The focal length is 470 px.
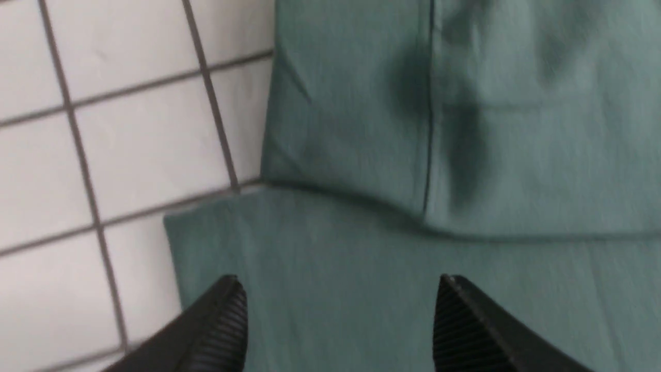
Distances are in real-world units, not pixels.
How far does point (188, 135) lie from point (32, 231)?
0.058 m

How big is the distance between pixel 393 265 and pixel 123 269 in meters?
0.092

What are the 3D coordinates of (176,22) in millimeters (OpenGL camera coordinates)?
(-53, 57, -158)

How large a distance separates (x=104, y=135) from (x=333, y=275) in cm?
9.0

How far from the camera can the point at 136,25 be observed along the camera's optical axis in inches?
6.13

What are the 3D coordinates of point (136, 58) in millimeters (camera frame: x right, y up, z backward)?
(-66, 45, -156)

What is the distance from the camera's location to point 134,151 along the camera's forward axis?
156 millimetres

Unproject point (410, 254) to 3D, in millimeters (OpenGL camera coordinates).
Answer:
(28, -23, -169)

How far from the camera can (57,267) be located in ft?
0.497

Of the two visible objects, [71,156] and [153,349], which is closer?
[153,349]

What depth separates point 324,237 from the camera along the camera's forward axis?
16.4 cm

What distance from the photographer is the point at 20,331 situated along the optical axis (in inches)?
5.85

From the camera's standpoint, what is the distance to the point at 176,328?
0.087 metres

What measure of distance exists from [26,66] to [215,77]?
5.9 cm

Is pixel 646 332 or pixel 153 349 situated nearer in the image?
pixel 153 349

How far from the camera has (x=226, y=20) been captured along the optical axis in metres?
0.163

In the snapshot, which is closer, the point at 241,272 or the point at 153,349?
the point at 153,349

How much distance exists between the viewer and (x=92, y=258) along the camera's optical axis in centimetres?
15.4

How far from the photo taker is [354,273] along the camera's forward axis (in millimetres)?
164

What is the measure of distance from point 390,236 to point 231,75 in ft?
0.263
